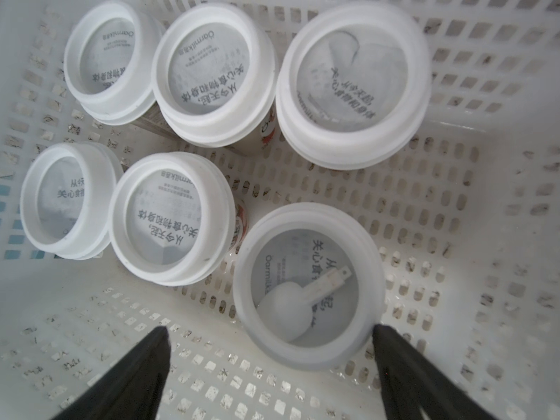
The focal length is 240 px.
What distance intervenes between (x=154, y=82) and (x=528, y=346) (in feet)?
0.740

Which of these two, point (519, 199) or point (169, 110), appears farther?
point (519, 199)

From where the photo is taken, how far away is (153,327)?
17.6 cm

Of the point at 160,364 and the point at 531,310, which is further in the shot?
the point at 531,310

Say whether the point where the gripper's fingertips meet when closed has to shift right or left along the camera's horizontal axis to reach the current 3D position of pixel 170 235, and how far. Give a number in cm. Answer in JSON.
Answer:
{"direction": "left", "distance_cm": 5.3}

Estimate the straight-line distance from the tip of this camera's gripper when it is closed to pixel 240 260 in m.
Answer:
0.034

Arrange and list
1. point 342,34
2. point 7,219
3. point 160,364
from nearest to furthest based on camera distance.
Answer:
1. point 160,364
2. point 342,34
3. point 7,219

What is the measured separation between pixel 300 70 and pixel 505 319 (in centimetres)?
16.5

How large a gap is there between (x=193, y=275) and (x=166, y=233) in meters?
0.026

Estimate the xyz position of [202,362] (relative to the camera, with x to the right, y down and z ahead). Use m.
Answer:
(-0.055, 0.100, 0.162)

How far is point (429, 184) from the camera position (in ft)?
0.563

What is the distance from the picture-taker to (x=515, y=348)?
0.423 feet

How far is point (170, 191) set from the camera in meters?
0.125

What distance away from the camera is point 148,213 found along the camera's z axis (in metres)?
0.126

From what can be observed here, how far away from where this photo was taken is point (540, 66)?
0.124m

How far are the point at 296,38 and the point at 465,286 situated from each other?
0.568 feet

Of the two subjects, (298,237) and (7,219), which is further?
(7,219)

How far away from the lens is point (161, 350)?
9.0 cm

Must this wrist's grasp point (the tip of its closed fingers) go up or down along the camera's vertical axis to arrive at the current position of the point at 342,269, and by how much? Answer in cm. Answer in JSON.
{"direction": "up", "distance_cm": 2.7}

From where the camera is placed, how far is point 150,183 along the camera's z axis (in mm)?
127

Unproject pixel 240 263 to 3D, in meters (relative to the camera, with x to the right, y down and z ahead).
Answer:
(-0.019, 0.023, 0.109)

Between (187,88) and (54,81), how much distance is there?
0.332 feet

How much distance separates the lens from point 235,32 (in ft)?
0.391

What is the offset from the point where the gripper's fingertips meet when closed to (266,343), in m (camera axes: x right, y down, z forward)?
(-0.001, 0.003, 0.005)

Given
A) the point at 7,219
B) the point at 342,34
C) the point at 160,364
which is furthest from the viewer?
the point at 7,219

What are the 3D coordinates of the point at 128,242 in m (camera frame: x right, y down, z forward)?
(-0.082, 0.016, 0.123)

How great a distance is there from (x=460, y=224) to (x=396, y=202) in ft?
0.136
